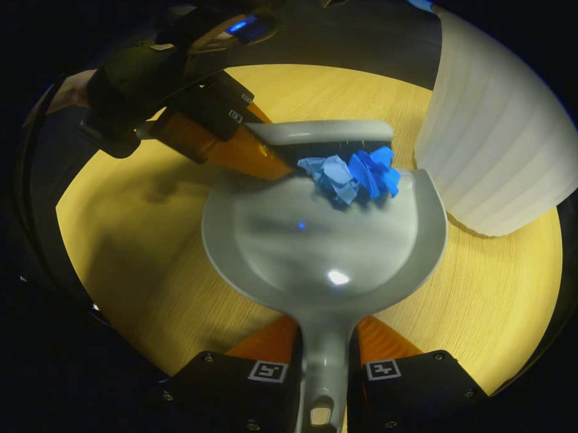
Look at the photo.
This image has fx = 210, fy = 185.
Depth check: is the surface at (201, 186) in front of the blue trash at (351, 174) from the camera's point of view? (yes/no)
No.
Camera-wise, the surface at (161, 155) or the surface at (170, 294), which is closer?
The surface at (170, 294).
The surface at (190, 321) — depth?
About 17.0 cm.
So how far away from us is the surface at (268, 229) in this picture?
About 17.8 cm.
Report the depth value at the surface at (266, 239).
About 17.4 cm.
